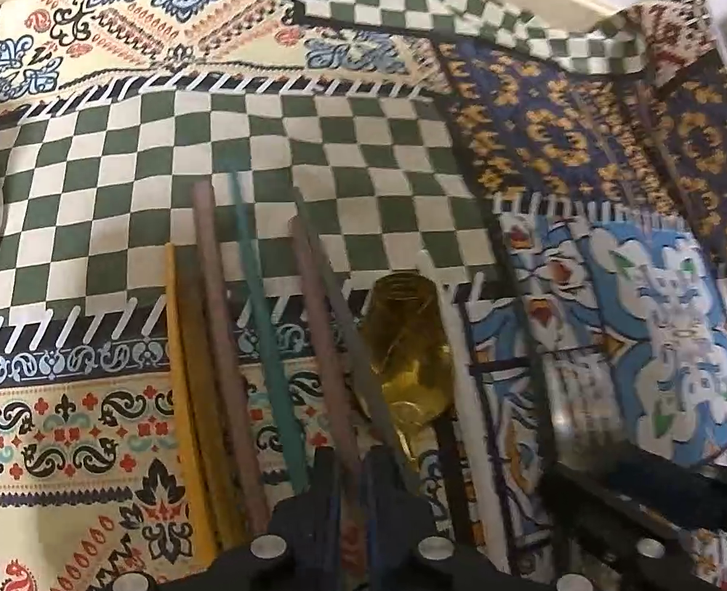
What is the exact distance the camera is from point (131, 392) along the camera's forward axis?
0.117 m

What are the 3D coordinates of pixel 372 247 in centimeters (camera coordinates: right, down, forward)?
(0.3, -1.7, 15.8)

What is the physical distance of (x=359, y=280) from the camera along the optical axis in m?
0.151

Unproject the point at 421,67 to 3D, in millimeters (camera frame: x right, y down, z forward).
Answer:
(30, -120, 212)

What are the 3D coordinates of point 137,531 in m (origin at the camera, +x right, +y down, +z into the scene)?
(-0.064, 0.065, 0.101)

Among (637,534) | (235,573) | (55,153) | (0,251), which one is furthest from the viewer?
(55,153)

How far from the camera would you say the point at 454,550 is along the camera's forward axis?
73 mm

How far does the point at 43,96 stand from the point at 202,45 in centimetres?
7.9

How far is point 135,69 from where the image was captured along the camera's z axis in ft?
0.538

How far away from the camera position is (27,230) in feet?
0.416

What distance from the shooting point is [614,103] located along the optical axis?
10.51 inches

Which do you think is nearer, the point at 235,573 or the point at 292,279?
the point at 235,573

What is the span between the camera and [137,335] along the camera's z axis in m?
0.124

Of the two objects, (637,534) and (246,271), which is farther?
(246,271)

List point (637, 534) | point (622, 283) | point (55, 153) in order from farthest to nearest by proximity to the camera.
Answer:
point (622, 283) > point (55, 153) > point (637, 534)

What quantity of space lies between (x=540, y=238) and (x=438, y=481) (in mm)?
111

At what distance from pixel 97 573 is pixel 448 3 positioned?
326mm

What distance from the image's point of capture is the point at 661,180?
0.803 ft

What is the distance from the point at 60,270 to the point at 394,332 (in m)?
0.112

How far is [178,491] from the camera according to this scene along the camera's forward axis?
109mm

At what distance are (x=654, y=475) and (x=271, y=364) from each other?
13.1 cm

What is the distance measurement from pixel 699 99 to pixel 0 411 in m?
0.363

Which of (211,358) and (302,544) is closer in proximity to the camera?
(302,544)
